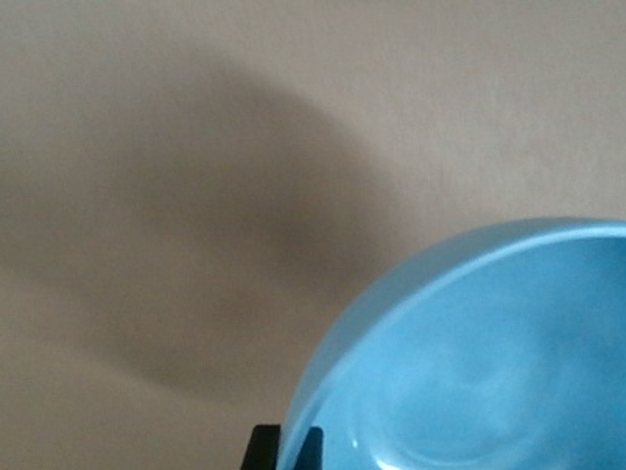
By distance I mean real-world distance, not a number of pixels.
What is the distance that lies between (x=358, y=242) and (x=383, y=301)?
14.1 cm

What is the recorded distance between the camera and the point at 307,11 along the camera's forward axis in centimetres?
23.2

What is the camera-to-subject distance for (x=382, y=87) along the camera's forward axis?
24.6 centimetres

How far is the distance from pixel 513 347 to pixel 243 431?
6.11 inches

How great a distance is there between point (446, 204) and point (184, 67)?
12.3 cm

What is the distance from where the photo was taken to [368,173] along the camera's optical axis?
0.256 meters

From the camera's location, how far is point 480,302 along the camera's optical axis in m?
0.163

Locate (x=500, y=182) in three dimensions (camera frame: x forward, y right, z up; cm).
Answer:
(26.7, 8.4, 2.3)

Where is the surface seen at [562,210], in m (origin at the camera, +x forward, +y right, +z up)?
(0.277, 0.116, 0.011)

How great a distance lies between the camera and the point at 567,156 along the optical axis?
10.60 inches

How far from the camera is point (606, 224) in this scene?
0.387 feet

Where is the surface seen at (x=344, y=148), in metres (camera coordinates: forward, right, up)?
(0.251, 0.013, 0.035)

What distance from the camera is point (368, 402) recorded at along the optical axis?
0.172m

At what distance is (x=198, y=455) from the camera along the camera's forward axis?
281 millimetres

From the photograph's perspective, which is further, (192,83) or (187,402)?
(187,402)

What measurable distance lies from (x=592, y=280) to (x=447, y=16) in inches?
5.23

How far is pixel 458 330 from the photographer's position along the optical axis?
0.167m

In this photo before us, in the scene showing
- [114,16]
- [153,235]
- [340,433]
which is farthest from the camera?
[153,235]

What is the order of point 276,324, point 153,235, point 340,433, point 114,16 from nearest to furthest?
point 340,433, point 114,16, point 153,235, point 276,324

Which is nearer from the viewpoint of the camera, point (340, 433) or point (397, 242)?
point (340, 433)

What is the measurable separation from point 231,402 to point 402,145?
0.139m

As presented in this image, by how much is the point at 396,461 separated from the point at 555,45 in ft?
0.599
